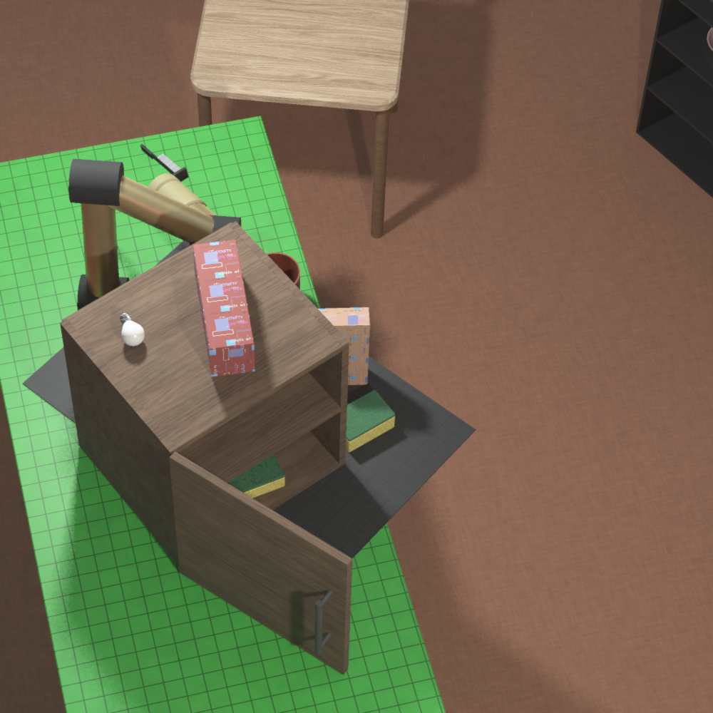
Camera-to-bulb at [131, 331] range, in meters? About 3.36 m
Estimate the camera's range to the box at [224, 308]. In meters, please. About 3.33 m
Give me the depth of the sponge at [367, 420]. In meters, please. About 3.69 m
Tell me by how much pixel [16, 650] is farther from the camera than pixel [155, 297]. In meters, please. About 0.80 m
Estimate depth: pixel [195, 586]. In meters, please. About 3.55 m
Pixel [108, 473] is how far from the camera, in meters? About 3.64 m
